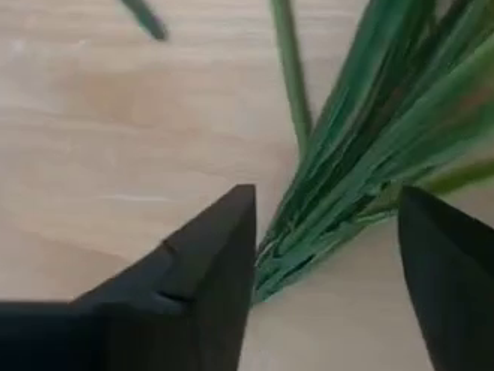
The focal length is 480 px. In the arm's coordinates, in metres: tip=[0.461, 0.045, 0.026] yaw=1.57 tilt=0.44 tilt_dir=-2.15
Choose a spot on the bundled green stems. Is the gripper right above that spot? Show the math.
Bundled green stems: at (319, 228)
Where the gripper would land: (351, 182)
Error right in the picture ≈ -0.008 m
Error up in the picture ≈ -0.013 m
Picture right, in the arm's axes = (cos(yaw), sin(yaw)) = (cos(1.57), sin(1.57)) = (0.001, 1.000)
Picture up, in the arm's axes = (-sin(yaw), cos(yaw)) = (-1.000, 0.001)
Move = error right * picture right + error up * picture up = -0.008 * (0.001, 1.000) + (-0.013) * (-1.000, 0.001) = (0.013, -0.008) m
Target = tip + move = (0.461, 0.045) + (0.013, -0.008) = (0.474, 0.037) m
Length of the move = sqrt(0.013^2 + (-0.008)^2) = 0.015 m
Lined up (within 0.02 m)? 0.015 < 0.02, so yes
